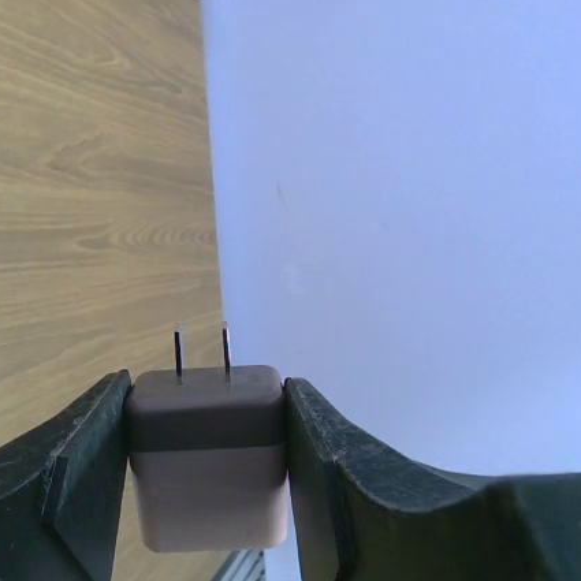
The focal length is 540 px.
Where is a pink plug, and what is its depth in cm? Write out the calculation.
Position in the image: (205, 458)
Opposite edges: (202, 368), (210, 550)
Size in pixels = √((210 - 202)² + (550 - 368)²) = 182 px
Physical size ≈ 4.9 cm
Distance from the camera = focal length × physical size / size in pixels = 540 × 4.9 / 182 = 14.5 cm
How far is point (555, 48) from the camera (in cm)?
55.7
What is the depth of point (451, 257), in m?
0.621
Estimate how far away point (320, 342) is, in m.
0.688
